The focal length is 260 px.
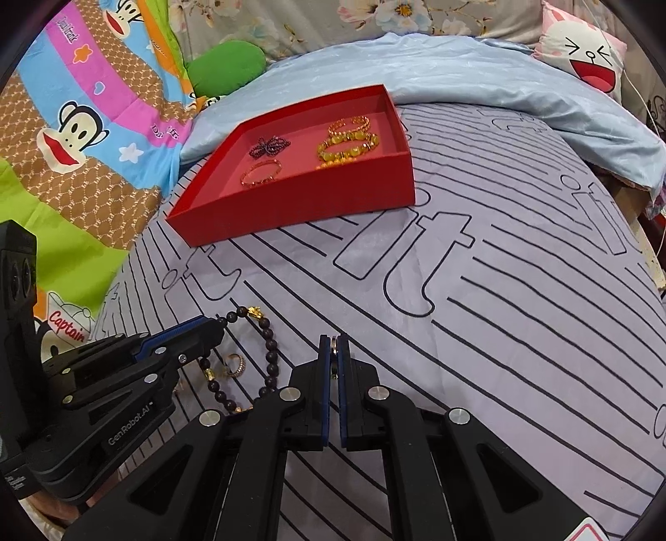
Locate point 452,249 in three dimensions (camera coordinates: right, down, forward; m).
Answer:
(0.083, -0.022, 0.166)

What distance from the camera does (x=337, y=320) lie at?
0.164 m

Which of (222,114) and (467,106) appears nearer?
(467,106)

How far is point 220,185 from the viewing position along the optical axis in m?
0.311

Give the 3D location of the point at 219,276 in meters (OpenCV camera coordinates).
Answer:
(-0.104, -0.003, 0.219)

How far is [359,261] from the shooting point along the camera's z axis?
0.602 ft

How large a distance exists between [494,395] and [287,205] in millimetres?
200

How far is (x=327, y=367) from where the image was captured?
0.096 m

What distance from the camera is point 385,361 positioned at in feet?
0.461

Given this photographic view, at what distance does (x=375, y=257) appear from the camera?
0.595 feet

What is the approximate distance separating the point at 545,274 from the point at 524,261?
1.9cm

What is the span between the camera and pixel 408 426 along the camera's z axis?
61 mm

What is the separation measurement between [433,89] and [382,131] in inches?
5.22

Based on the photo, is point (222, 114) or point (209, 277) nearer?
point (209, 277)

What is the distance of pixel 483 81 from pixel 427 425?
48.9 cm

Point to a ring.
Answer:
(333, 348)

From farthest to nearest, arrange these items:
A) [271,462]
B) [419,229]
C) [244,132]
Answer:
[244,132]
[419,229]
[271,462]

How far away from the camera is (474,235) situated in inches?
6.55
